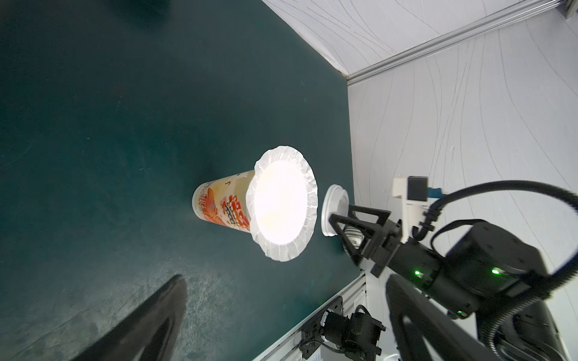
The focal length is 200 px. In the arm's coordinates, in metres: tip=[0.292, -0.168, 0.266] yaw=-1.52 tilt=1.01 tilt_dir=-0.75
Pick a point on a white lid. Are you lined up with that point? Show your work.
White lid: pixel (281, 192)
Going straight down, the gripper lands at: (139, 241)
Error right in the picture ≈ 0.083 m
Error up in the picture ≈ 0.054 m
Picture right, in the arm's axes = (cos(yaw), sin(yaw)) = (cos(-1.52), sin(-1.52)) = (0.051, -0.999)
Picture up, in the arm's axes = (-sin(yaw), cos(yaw)) = (0.999, 0.051)
Move = error right × picture right + error up × picture up = 0.083 × (0.051, -0.999) + 0.054 × (0.999, 0.051) = (0.058, -0.080) m
Goal = tip + move = (0.292, -0.168) + (0.058, -0.080) = (0.350, -0.248) m
Distance to move = √(0.058² + (-0.080)²) = 0.099 m
Lined up (within 0.02 m)? 0.099 ≥ 0.02, so no
